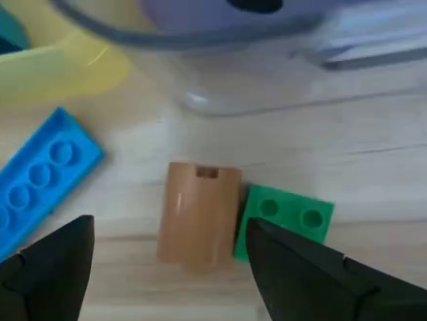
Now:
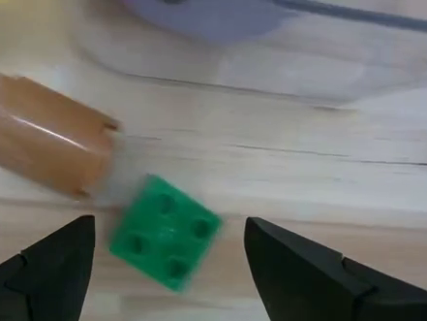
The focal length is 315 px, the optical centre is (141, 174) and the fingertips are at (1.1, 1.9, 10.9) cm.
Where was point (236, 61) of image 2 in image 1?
[325, 80]
